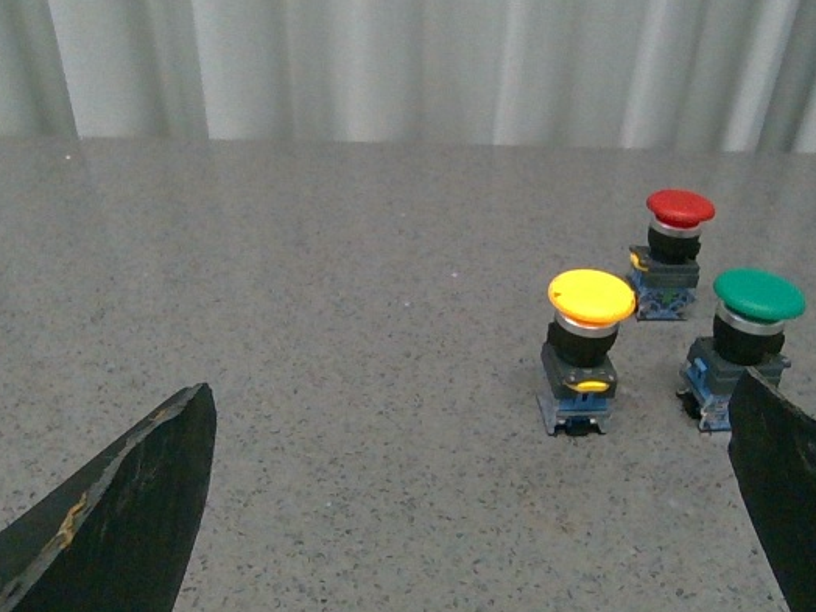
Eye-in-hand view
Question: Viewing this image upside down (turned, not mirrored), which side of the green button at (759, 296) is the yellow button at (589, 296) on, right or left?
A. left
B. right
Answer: B

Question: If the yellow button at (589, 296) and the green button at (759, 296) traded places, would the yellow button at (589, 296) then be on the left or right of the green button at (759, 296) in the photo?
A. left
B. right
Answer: B

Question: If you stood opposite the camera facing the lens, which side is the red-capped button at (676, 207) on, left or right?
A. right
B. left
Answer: B

